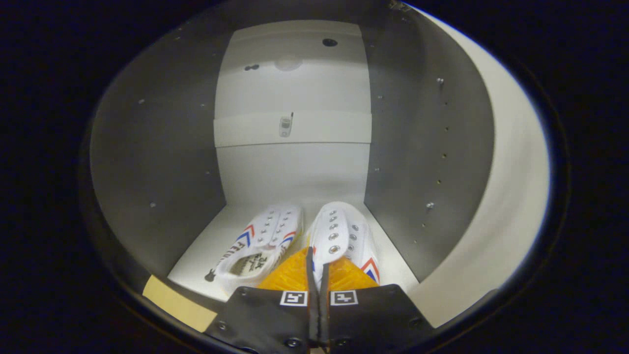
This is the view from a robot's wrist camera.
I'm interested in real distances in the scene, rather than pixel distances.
From pixel (205, 94) to pixel (389, 142) it is 38.7 centimeters.
From pixel (238, 103) to pixel (432, 257) it is 45.0 centimeters.
From pixel (347, 76) to pixel (355, 110) it is 9.7 centimeters.
Pixel (432, 257) appears at a camera distance of 12.3 centimeters.
Comparing pixel (389, 142) with pixel (238, 103), the nearer to the camera is pixel (389, 142).
